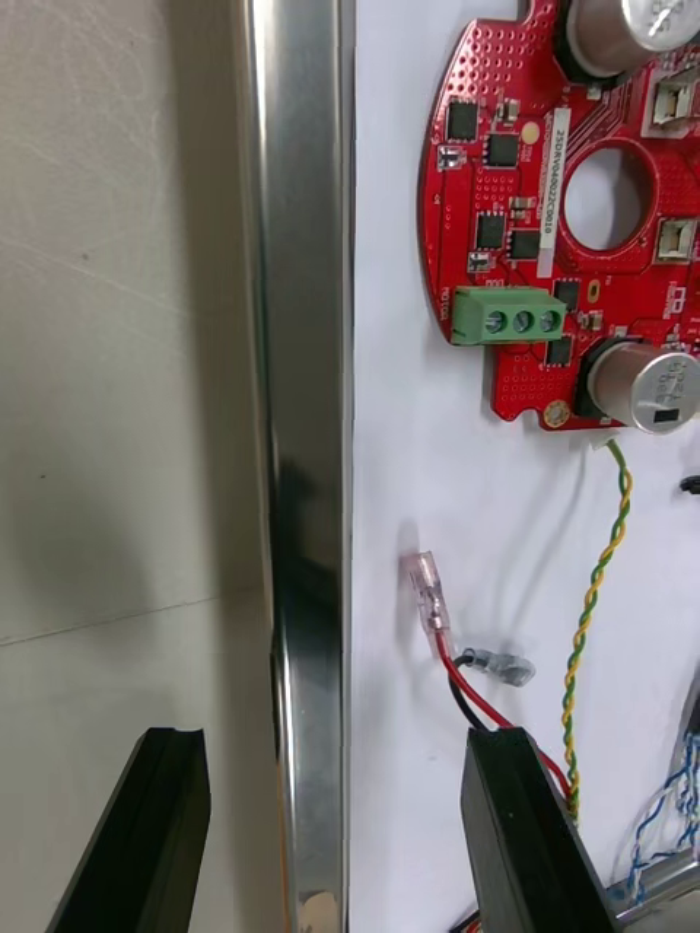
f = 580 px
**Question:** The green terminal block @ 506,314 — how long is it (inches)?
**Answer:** Roughly 0.9in.

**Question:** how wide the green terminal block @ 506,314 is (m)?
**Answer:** Roughly 0.011m.

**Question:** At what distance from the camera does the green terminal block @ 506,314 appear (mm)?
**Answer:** Roughly 109mm.

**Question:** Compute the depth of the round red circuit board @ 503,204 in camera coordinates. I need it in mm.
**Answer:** Roughly 110mm.

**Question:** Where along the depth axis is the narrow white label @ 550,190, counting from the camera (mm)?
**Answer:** Roughly 111mm.

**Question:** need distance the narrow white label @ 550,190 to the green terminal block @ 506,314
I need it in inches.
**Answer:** Roughly 1.0in.

